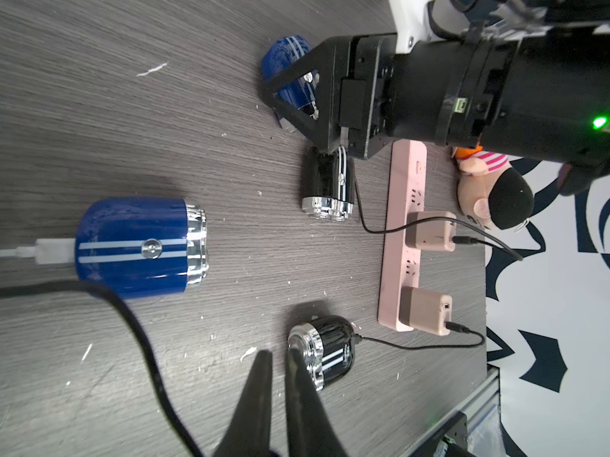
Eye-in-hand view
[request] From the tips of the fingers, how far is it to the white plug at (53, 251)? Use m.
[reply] It measures 0.127 meters.
